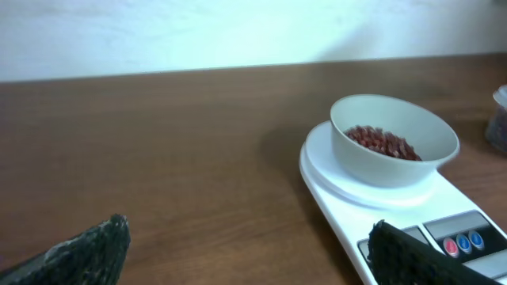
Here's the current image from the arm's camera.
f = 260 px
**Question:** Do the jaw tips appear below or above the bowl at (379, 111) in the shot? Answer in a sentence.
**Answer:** In the shot, the jaw tips are below the bowl at (379, 111).

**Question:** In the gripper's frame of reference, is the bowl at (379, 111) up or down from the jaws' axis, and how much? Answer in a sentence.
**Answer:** The up/down move of the end effector in its own frame that lines it up with the bowl at (379, 111) is 2.9 cm down.

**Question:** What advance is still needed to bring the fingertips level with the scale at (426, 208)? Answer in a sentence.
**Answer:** Measured along the approach axis, the fingertips are short of the scale at (426, 208) by 12.7 cm.

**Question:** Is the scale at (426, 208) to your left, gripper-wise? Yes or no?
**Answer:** No

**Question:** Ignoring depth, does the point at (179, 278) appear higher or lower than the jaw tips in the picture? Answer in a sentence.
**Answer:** The point at (179, 278) is lower in the picture.

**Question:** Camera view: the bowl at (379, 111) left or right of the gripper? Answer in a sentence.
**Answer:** To center on the bowl at (379, 111), the arm must translate right.

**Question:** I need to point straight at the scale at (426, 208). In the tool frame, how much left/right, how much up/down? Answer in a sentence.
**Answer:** To line the gripper up with the scale at (426, 208) in its own frame, it should move 17.1 cm to the right and 9.6 cm down.

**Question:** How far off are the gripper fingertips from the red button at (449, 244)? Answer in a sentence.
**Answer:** The gap between the jaw tips and the red button at (449, 244) is about 22.6 cm.

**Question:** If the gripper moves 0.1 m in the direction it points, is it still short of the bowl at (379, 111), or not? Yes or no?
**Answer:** Yes

